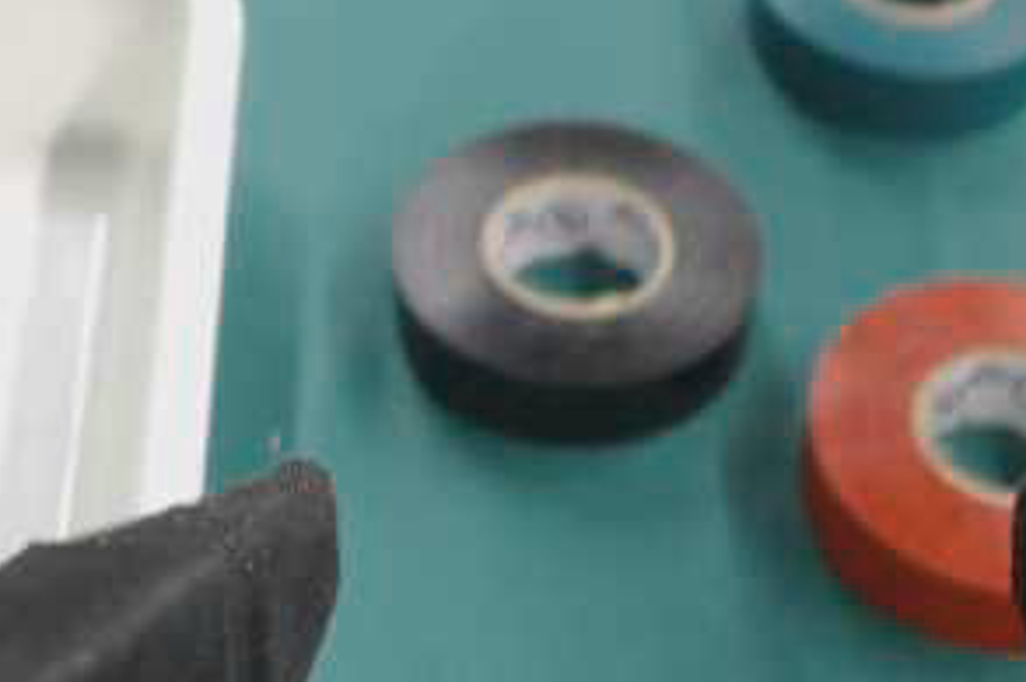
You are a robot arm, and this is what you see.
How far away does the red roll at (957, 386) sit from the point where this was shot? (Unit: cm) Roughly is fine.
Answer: 41 cm.
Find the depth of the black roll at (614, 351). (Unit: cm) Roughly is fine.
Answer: 41 cm.
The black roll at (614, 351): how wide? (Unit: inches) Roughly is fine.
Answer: 3 in.
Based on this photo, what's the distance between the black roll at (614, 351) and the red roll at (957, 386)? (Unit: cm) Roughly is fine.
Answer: 6 cm.
